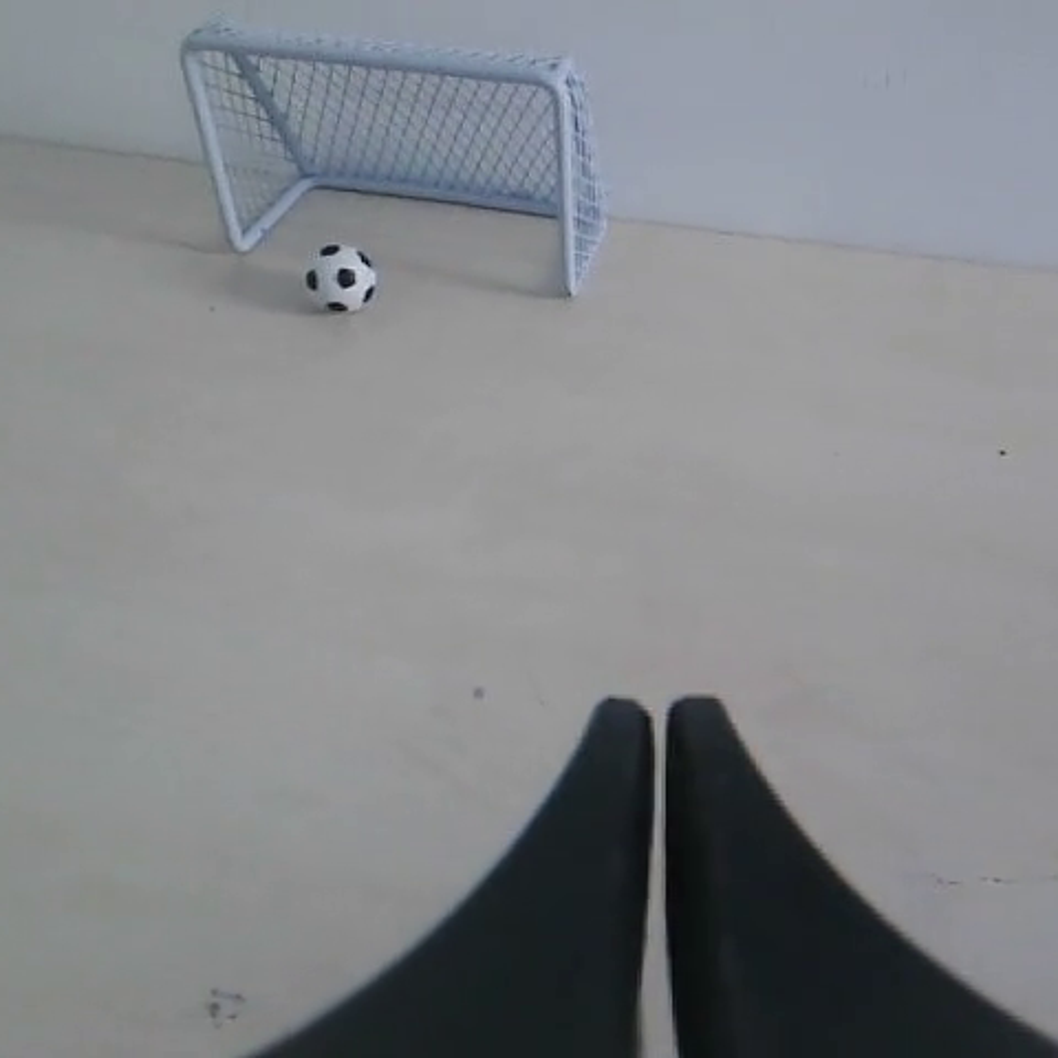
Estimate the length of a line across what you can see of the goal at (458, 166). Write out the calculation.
Physical size ≈ 21.0 cm
Endpoints: (199, 139), (602, 181)
Apparent size = √((602 - 199)² + (181 - 139)²) = 405 px
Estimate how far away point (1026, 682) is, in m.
0.417
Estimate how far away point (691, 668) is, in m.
0.417
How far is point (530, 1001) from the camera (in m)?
0.064
